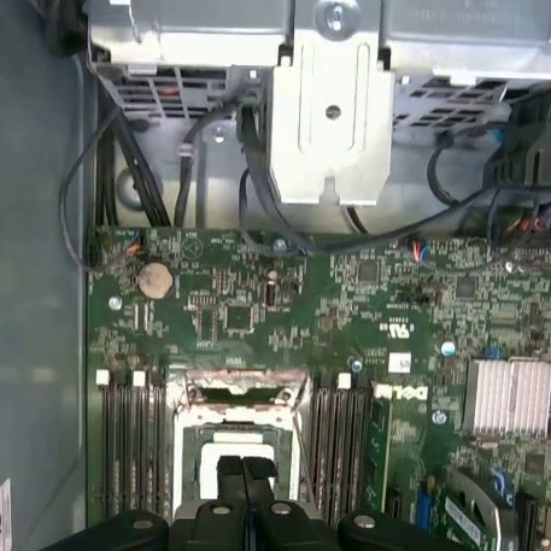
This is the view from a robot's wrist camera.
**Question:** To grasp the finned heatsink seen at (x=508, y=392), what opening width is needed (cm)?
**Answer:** 4.8 centimeters, roughly.

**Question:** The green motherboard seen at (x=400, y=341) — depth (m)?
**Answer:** It's about 0.284 meters away.

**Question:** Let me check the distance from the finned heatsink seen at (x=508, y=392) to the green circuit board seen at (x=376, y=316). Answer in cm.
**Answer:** That's roughly 8.9 centimeters.

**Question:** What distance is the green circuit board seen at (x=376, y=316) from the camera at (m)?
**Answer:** Estimated at 0.283 meters.

